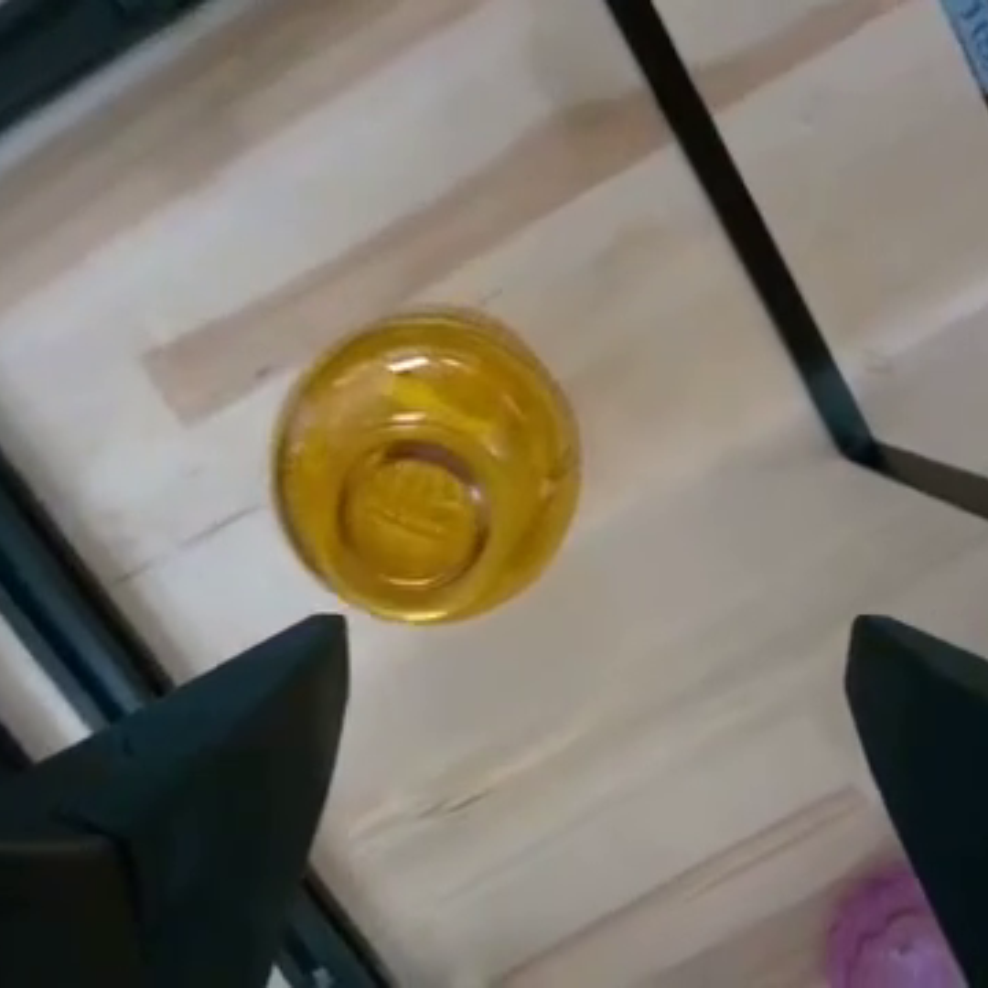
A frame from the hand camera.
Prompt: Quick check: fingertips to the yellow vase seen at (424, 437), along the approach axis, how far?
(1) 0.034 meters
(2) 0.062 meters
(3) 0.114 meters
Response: 2

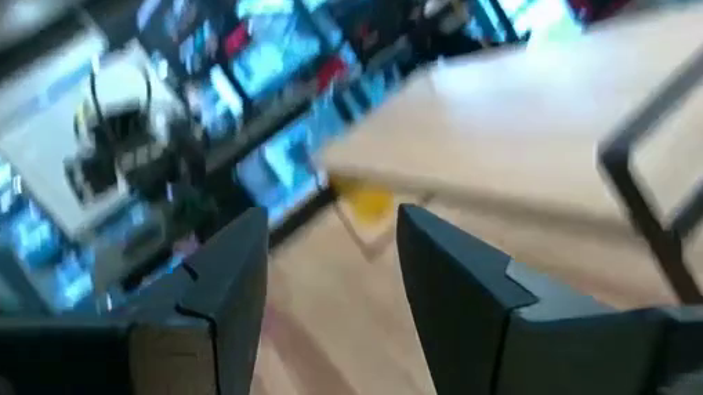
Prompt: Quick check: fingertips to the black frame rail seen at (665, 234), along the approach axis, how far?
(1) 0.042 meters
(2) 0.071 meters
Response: 1

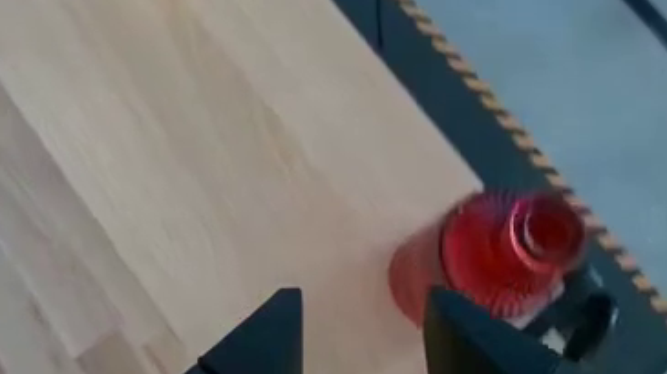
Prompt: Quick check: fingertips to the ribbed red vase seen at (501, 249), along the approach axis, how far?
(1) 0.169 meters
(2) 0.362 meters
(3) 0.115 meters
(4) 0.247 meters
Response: 3

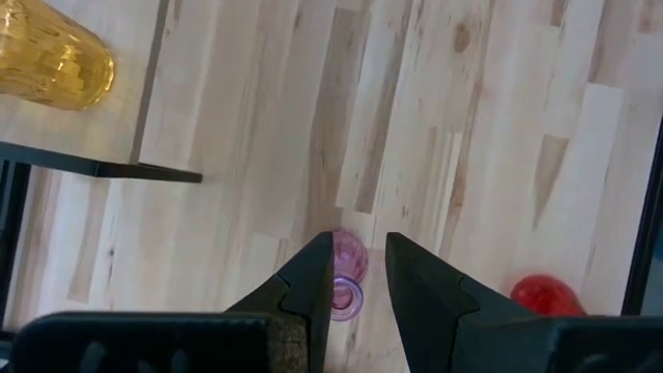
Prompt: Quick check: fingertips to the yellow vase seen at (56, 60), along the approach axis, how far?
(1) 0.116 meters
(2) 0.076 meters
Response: 1

